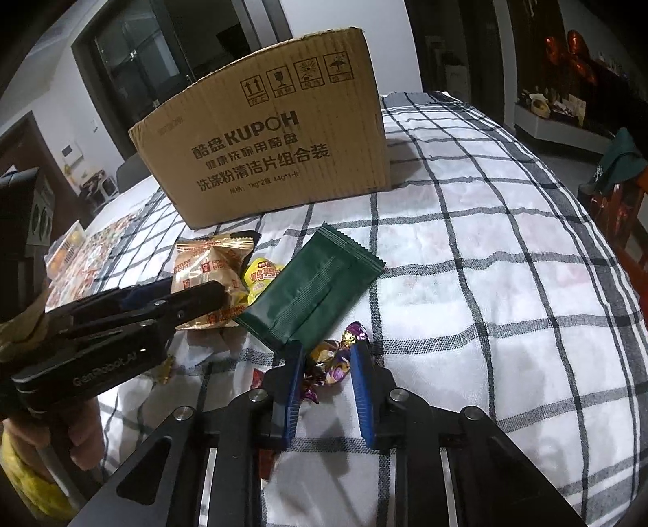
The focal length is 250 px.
- How far is the point at (x=445, y=172) from where the picture was taken?
a: 47.1 centimeters
b: 22.4 centimeters
- b
- Which is farther from the spot the photo was taken from, the point at (x=474, y=189) or the point at (x=234, y=299)?
a: the point at (x=474, y=189)
b: the point at (x=234, y=299)
- a
- Could you work out the distance between the point at (x=234, y=299) and the point at (x=281, y=169)?
a: 12.0 centimeters
b: 5.8 centimeters
- a
